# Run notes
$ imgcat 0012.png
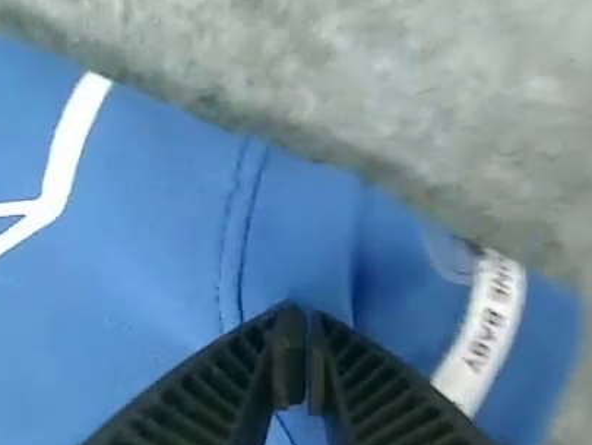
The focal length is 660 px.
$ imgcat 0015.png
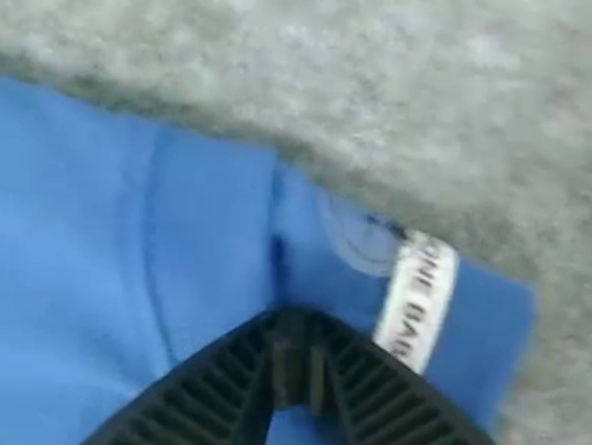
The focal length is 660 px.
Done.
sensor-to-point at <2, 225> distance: 12 centimetres.
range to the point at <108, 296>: 12 centimetres.
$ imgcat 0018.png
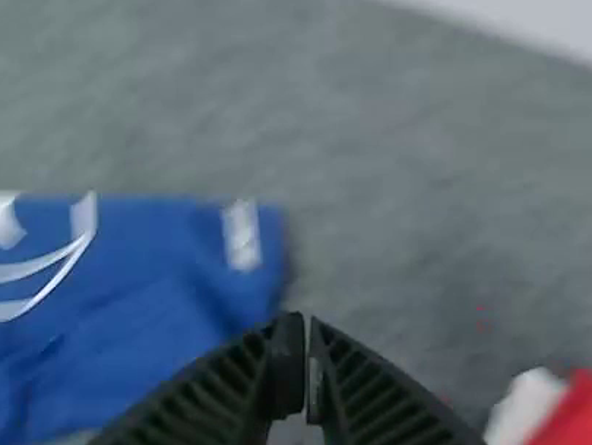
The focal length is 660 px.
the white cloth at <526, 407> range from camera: 34 centimetres.
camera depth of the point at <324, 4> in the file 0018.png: 48 centimetres.
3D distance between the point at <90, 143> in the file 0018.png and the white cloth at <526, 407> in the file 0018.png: 29 centimetres.
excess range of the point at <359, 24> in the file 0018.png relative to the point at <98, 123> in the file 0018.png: 7 centimetres.
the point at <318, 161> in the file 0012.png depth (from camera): 13 centimetres.
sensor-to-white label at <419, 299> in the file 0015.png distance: 12 centimetres.
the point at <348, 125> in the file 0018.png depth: 44 centimetres.
